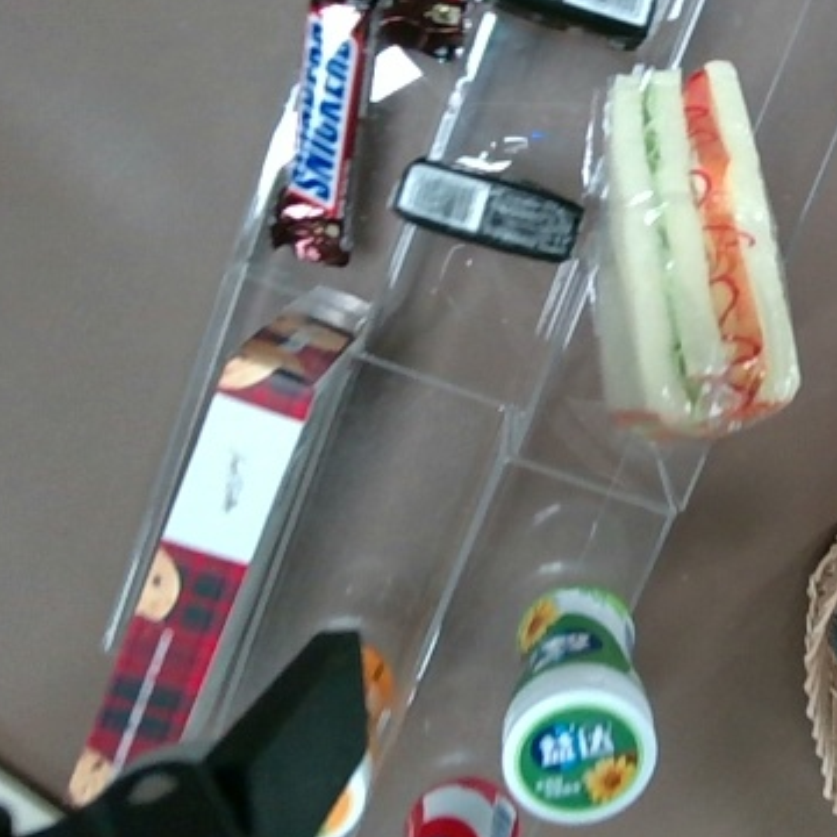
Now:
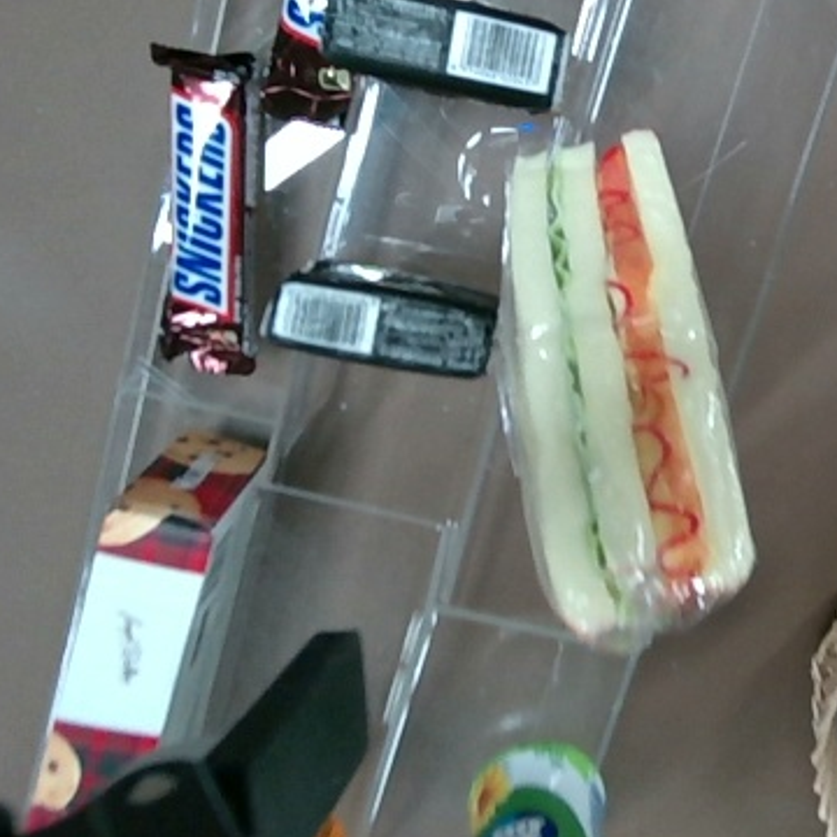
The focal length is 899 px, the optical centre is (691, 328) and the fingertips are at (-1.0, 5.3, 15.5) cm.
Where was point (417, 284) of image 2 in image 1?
[519, 180]
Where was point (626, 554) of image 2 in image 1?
[701, 366]
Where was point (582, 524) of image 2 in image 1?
[667, 342]
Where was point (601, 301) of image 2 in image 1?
[685, 184]
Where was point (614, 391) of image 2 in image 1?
[695, 250]
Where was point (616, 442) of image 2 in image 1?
[696, 285]
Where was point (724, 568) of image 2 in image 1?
[779, 385]
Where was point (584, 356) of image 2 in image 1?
[671, 223]
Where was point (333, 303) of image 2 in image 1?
[451, 185]
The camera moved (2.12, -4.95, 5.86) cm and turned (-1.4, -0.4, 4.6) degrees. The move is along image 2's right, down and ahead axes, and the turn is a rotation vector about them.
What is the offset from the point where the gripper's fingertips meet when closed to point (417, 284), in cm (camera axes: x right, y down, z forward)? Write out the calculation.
In image 1: (519, 180)
Lens distortion: small
With the camera's turn undone = (519, 180) rotated by (1.4, 0.4, -4.6) degrees = (513, 172)
Parallax in y = 172 - 284 = -112 px
Pixels from centre = 172 - 328 = -156 px
Depth = (focal length * move down - pixels from centre * move ahead) / parallax = (899 * (-4.95) - (-156) * 5.86) / (-112) = (-4450.05 - (-914.16)) / (-112) = -3535.89 / (-112) = 31.6 cm
Right of the camera = (x - centre x) * depth / focal length = (417 - 691) * 31.6 / 899 = -9.6 cm
Down from the camera = (y - centre y) * depth / focal length = (284 - 328) * 31.6 / 899 = -1.5 cm
From the fingertips = (right, down, depth) - fingertips = (-9.6, -1.5, 31.6) - (-1.0, 5.3, 15.5) = (-8.6, -6.8, 16.1) cm
Would closing now pinch that exact spot? no
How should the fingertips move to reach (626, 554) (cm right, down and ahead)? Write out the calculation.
In image 1: (701, 366)
Lens distortion: small
With the camera's turn undone = (701, 366) rotated by (1.4, 0.4, -4.6) degrees = (709, 343)
Parallax in y = 343 - 554 = -211 px
Pixels from centre = 343 - 328 = 15 px
Depth = (focal length * move down - pixels from centre * move ahead) / parallax = (899 * (-4.95) - 15 * 5.86) / (-211) = (-4450.05 - 87.9) / (-211) = -4537.95 / (-211) = 21.5 cm
Right of the camera = (x - centre x) * depth / focal length = (626 - 691) * 21.5 / 899 = -1.6 cm
Down from the camera = (y - centre y) * depth / focal length = (554 - 328) * 21.5 / 899 = 5.4 cm
From the fingertips = (right, down, depth) - fingertips = (-1.6, 5.4, 21.5) - (-1.0, 5.3, 15.5) = (-0.6, 0.1, 6.0) cm
Would closing now pinch that exact spot? no
